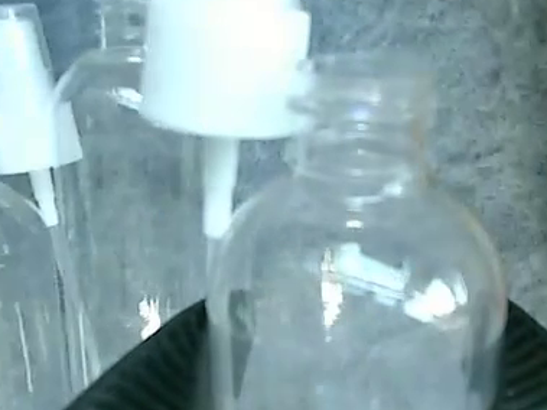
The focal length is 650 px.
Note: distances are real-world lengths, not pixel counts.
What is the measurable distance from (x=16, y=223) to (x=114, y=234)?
0.03 metres

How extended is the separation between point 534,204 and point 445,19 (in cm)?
6.0

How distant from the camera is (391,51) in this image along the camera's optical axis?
0.583 ft

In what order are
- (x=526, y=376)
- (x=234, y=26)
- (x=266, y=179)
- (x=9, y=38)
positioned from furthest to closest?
1. (x=266, y=179)
2. (x=9, y=38)
3. (x=234, y=26)
4. (x=526, y=376)

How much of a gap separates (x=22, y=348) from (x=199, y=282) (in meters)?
0.06

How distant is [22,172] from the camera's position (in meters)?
0.17

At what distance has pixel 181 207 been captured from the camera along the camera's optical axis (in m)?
0.19

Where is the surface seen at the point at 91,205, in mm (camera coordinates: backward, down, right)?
(-192, 0, -52)

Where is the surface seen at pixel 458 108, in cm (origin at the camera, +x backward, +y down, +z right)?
(-18.1, -2.7, 5.2)

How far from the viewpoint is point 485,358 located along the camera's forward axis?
0.10 metres

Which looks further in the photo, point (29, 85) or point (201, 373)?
point (29, 85)

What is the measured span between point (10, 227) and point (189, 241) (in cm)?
5.0

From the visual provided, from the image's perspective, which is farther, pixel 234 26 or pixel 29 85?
pixel 29 85

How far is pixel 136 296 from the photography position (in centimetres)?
19.8

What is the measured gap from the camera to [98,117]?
185 millimetres

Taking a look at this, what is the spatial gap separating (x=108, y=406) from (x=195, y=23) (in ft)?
0.24

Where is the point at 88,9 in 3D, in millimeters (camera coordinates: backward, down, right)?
(-178, -53, -50)

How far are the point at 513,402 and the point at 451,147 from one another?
10.0 cm

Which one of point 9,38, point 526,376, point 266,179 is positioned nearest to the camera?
point 526,376

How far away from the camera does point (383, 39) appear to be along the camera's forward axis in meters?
0.18

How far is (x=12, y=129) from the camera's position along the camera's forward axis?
0.17 meters

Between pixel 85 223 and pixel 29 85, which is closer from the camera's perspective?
pixel 29 85

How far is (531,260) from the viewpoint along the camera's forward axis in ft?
0.63
